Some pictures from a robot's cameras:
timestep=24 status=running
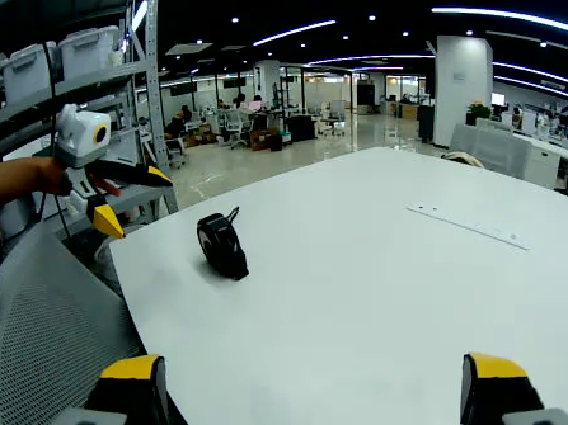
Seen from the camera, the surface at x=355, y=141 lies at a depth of 485.6 cm.
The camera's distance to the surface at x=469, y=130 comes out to 108.7 cm.
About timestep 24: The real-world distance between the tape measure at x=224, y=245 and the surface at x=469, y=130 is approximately 132.4 cm.
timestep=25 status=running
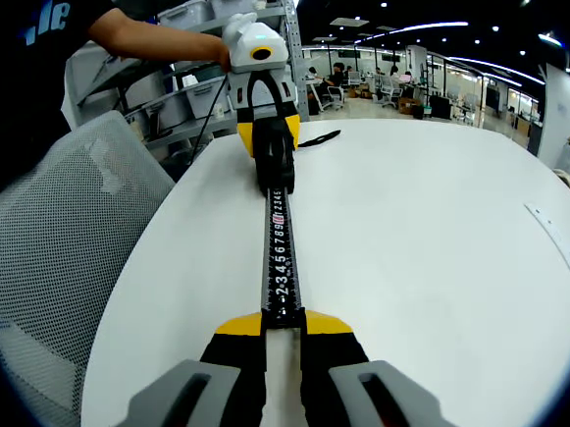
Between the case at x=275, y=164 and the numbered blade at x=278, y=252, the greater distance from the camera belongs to the case.
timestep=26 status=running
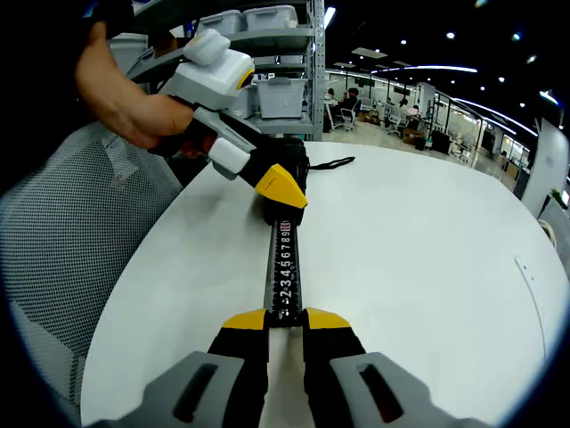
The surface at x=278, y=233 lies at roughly 17.8 cm from the camera.
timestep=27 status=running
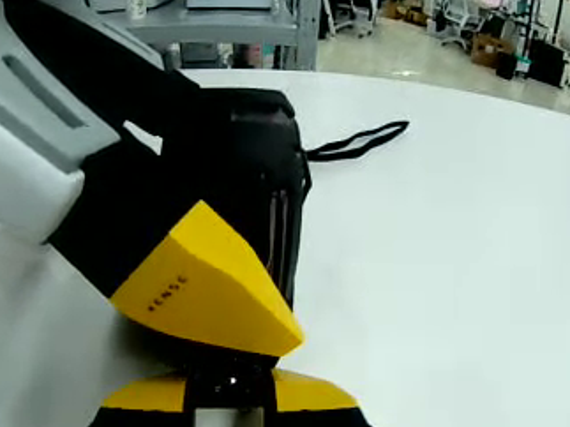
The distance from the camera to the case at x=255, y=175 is 9.7 cm.
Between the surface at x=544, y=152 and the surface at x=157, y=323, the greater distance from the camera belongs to the surface at x=544, y=152.
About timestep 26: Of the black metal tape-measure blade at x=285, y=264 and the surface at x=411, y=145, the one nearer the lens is the black metal tape-measure blade at x=285, y=264.
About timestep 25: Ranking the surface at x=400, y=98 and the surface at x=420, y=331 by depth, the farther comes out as the surface at x=400, y=98.
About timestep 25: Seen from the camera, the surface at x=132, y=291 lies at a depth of 15.4 cm.
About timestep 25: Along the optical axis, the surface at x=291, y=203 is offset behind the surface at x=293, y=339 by 11.7 cm.
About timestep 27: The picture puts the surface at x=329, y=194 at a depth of 22.0 cm.
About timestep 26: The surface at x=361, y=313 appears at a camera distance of 12.6 cm.
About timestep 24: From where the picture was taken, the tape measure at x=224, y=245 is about 39.3 cm away.
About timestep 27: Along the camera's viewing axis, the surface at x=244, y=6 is 92.5 cm out.
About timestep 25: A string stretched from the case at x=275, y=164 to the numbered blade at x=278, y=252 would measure 10.9 cm.
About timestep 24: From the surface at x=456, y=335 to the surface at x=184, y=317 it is 35.2 cm.
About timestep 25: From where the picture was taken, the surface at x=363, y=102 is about 438.3 cm away.
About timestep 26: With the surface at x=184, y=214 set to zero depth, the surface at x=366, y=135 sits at 334.9 cm.
